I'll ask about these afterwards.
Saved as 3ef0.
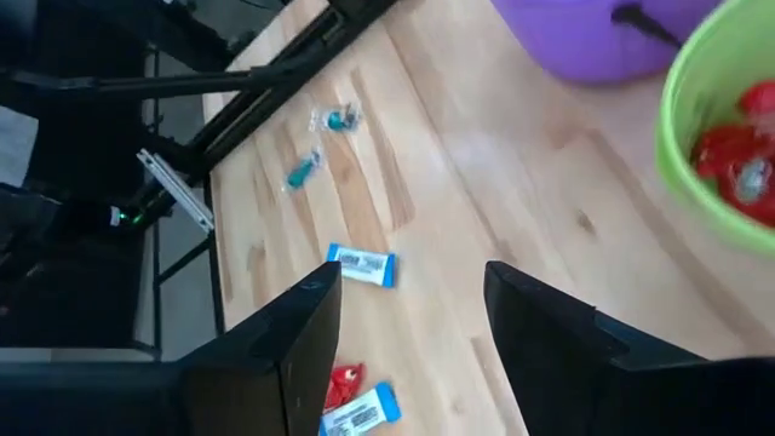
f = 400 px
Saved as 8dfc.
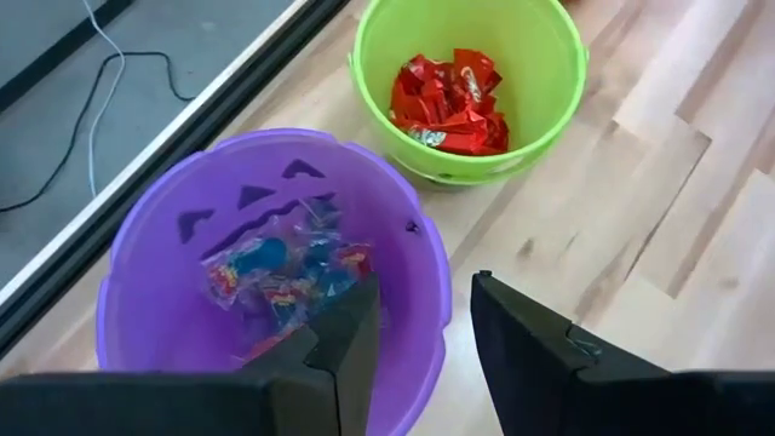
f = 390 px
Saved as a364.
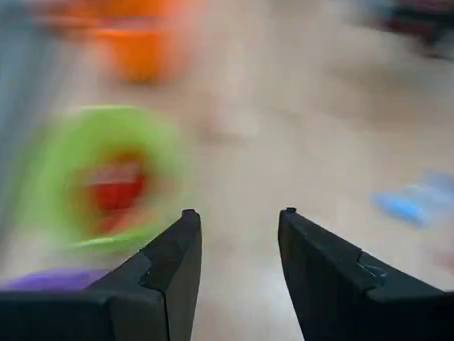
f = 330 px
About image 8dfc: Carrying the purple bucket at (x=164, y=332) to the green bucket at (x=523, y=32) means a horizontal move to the right in the frame.
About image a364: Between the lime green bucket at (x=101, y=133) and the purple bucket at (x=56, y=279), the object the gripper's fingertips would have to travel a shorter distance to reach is the purple bucket.
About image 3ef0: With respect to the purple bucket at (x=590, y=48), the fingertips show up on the left side of the frame.
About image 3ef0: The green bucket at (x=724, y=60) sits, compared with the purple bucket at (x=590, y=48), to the right in the photo.
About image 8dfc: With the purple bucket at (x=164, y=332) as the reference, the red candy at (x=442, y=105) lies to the right in the picture.
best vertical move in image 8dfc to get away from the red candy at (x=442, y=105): down
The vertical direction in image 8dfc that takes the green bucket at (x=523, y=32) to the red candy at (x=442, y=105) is down.
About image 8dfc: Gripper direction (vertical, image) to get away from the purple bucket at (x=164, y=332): up.
